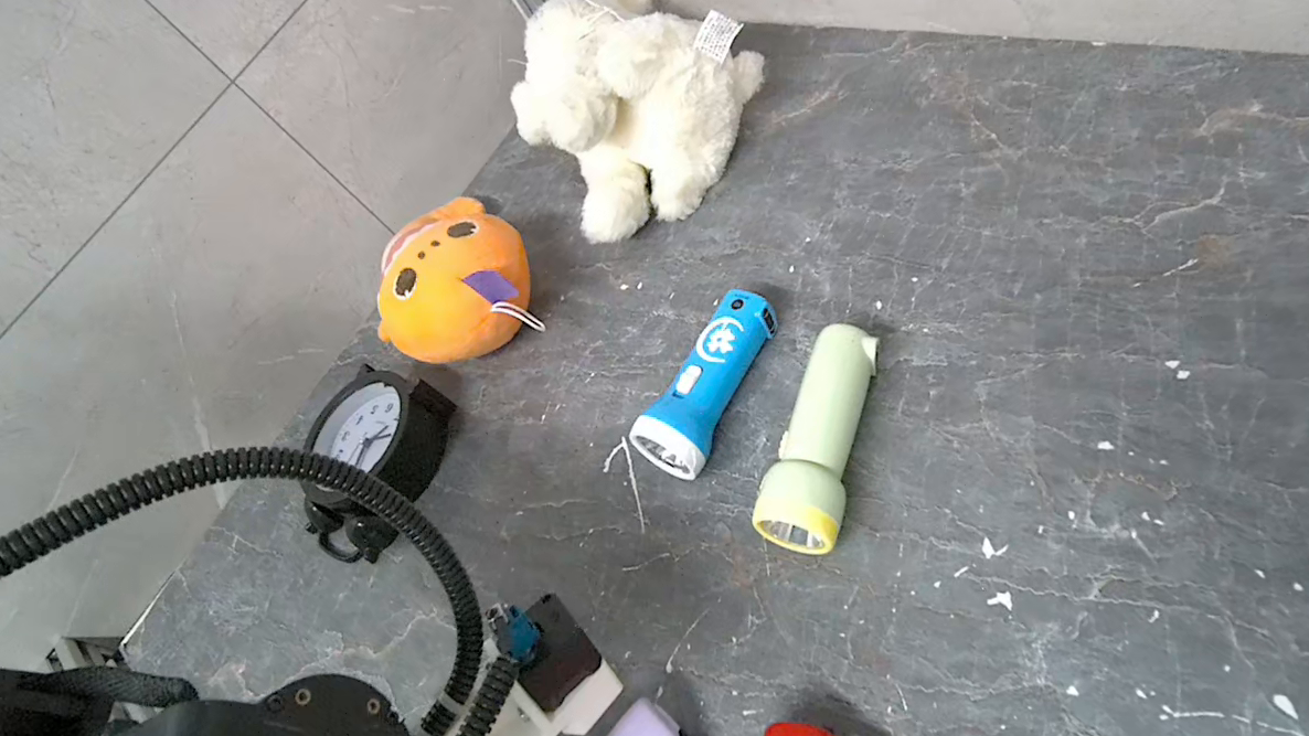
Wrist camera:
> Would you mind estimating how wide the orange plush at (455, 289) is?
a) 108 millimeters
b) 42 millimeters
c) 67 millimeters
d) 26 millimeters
a
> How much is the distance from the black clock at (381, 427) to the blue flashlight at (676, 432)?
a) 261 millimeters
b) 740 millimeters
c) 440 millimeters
a
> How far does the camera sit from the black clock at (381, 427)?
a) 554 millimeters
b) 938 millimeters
a
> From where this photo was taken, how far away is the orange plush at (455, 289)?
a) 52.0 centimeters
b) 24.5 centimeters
a
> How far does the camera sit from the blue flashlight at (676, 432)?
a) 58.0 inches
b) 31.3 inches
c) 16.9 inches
c
